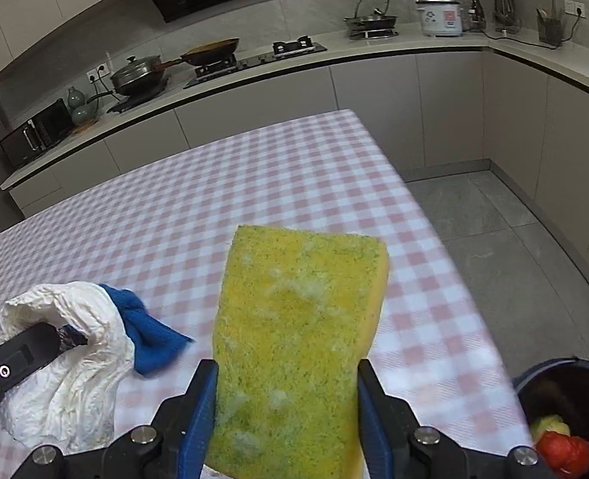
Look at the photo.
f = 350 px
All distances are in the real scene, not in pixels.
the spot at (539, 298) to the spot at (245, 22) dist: 2.10 m
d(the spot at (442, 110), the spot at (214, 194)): 1.63 m
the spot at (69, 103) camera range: 1.86 m
